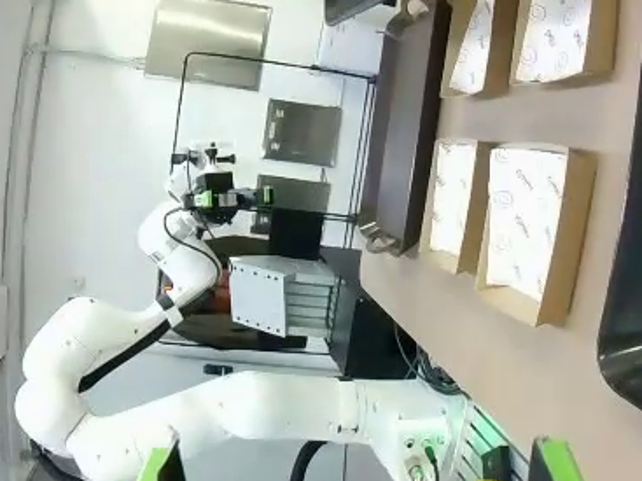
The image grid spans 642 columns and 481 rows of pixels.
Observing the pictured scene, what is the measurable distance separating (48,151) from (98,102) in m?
0.524

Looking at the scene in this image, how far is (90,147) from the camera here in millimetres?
4454

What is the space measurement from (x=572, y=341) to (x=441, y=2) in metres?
0.545

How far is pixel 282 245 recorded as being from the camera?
8.821 feet

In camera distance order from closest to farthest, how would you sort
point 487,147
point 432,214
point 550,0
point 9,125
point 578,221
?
point 578,221, point 550,0, point 487,147, point 432,214, point 9,125

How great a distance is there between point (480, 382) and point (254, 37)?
4.335m

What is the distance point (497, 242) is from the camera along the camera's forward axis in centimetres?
57.6

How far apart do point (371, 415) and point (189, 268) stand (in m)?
0.406

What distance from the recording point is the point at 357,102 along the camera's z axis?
4.711 m

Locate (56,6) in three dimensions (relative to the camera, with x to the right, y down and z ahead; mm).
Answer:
(-2029, -1818, 4377)

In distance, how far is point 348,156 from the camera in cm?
472.5

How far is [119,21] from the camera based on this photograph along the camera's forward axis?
14.609 feet

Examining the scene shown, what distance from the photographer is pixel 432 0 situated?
88.4cm

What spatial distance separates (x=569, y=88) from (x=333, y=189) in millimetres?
4200

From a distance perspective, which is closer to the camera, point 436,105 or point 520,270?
point 520,270

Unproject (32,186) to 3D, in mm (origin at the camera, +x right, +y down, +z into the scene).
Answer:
(-2152, -425, 4402)

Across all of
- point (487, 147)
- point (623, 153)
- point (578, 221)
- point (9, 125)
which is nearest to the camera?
point (623, 153)

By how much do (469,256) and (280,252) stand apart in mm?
2047

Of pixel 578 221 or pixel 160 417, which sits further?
pixel 160 417

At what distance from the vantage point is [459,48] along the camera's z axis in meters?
0.787

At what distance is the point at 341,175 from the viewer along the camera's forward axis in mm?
4718

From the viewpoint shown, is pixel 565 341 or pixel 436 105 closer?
pixel 565 341

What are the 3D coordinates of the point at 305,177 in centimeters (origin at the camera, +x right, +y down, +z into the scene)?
(-11.8, -46.8, 469.2)
